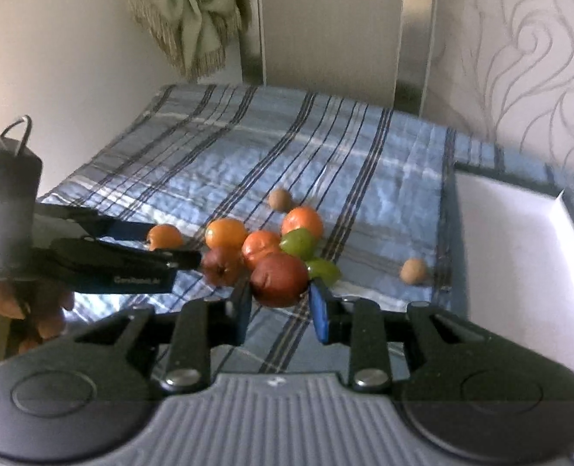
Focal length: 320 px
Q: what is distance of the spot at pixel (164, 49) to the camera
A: 52.5 centimetres.
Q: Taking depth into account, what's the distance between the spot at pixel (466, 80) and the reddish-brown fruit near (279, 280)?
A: 58.6 centimetres.
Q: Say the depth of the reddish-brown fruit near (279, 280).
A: 13.6 centimetres.
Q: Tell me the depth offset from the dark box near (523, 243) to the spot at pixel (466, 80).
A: 20.5 centimetres.
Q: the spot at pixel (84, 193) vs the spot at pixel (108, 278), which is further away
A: The spot at pixel (84, 193).
